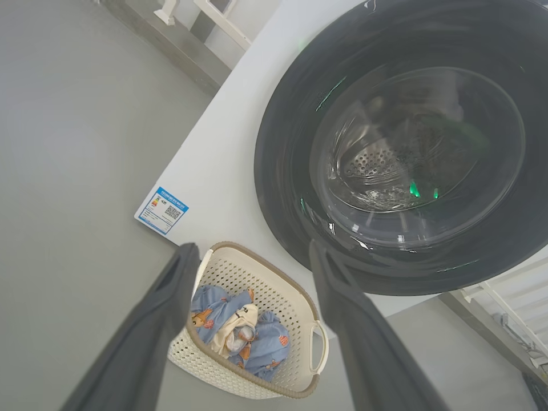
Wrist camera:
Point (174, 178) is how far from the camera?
19.6 inches
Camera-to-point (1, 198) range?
17.1 inches
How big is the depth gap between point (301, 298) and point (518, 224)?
7.1 inches
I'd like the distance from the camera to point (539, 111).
14.6 inches
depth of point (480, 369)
54.6 inches
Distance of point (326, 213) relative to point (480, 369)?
58.3 inches
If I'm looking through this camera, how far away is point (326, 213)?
20.0 inches
